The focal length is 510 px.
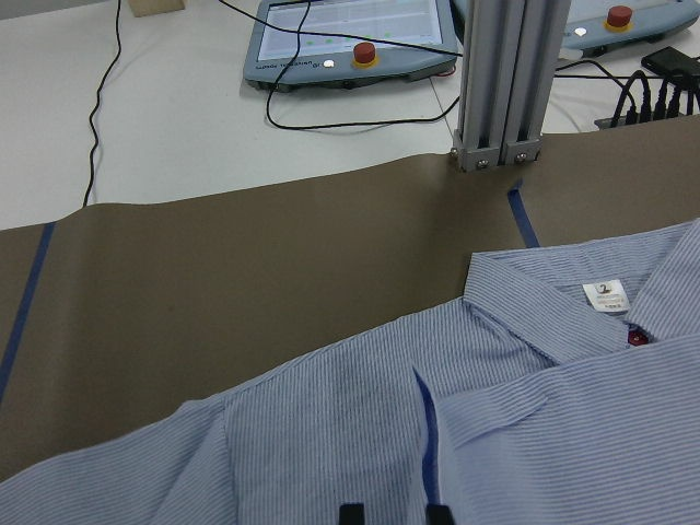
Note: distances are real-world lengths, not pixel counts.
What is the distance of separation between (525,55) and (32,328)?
0.413 m

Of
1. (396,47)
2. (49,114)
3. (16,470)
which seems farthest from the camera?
(49,114)

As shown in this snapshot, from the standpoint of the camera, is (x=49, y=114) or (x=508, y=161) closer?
(x=508, y=161)

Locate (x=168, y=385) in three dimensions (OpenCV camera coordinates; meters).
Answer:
(-0.124, 0.085, 0.343)

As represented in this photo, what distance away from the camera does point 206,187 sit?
24.28 inches

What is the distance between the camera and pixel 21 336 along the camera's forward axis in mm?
381

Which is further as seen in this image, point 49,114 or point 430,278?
point 49,114

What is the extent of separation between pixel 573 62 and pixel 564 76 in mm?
35

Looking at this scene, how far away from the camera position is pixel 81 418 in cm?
33.6

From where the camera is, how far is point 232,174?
2.051ft

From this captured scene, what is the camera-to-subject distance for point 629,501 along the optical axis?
26.6 cm

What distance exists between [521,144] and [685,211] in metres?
0.133

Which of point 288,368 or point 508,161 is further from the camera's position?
point 508,161

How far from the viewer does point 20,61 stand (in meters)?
0.856

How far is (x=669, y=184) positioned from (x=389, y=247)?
0.230 m

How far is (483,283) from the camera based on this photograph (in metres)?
0.363

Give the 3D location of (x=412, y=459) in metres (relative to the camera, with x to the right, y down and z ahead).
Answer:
(0.036, 0.117, 0.296)

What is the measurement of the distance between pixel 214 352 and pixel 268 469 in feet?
0.303

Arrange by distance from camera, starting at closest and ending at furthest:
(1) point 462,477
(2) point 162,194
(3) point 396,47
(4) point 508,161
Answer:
(1) point 462,477 < (4) point 508,161 < (2) point 162,194 < (3) point 396,47

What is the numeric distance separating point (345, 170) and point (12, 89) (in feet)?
1.944

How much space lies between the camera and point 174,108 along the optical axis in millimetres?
723

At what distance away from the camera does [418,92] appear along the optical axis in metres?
0.684

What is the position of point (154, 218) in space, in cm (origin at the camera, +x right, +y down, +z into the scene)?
(-17.1, -3.7, 44.0)
